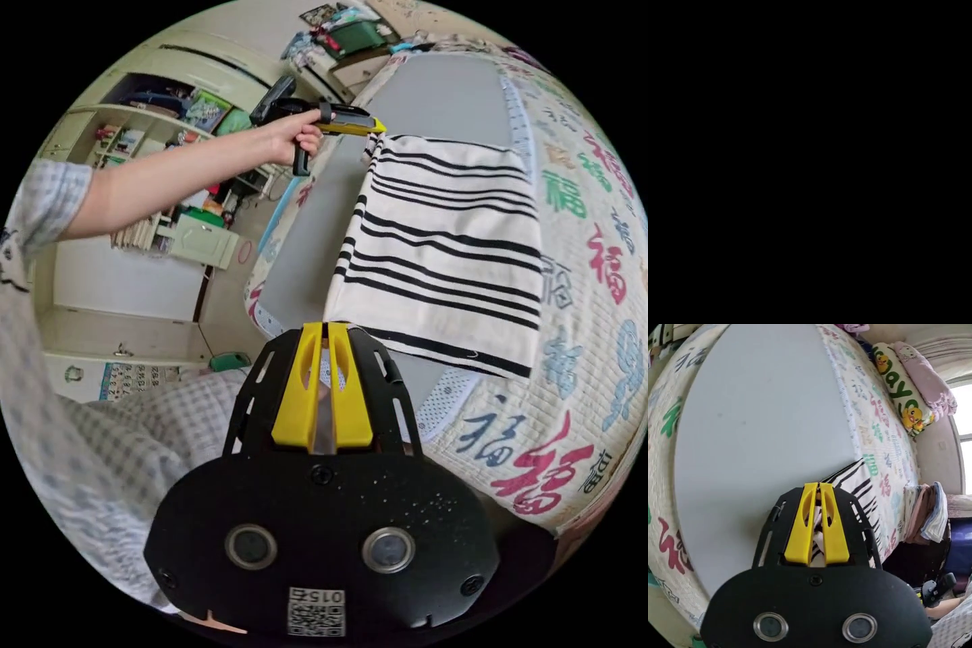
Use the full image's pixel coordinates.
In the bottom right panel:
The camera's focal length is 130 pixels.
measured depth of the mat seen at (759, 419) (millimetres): 191
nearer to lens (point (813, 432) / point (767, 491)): point (767, 491)
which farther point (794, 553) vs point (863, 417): point (863, 417)
